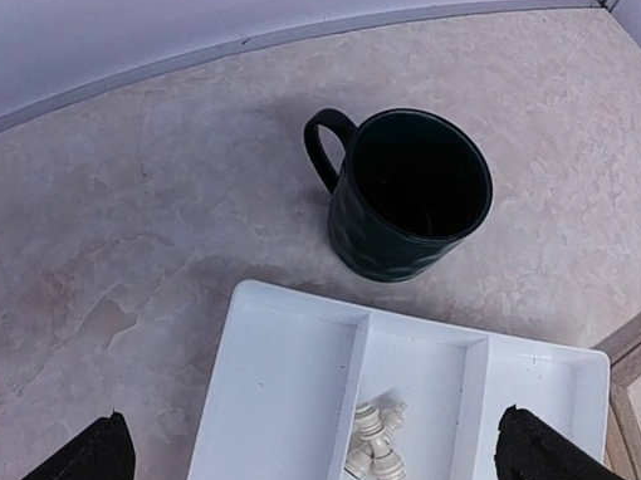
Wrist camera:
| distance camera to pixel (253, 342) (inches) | 11 |
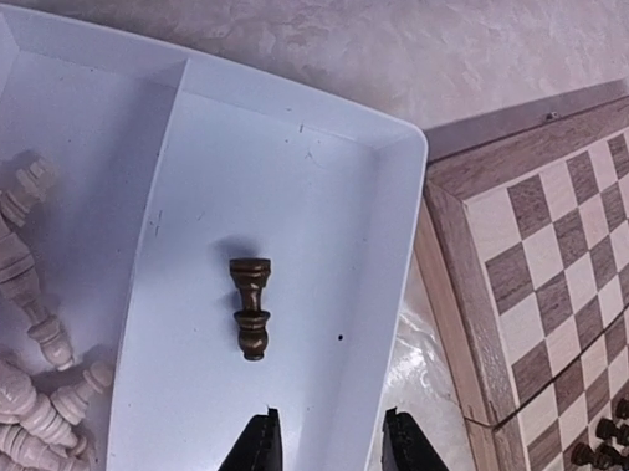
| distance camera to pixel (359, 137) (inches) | 8 |
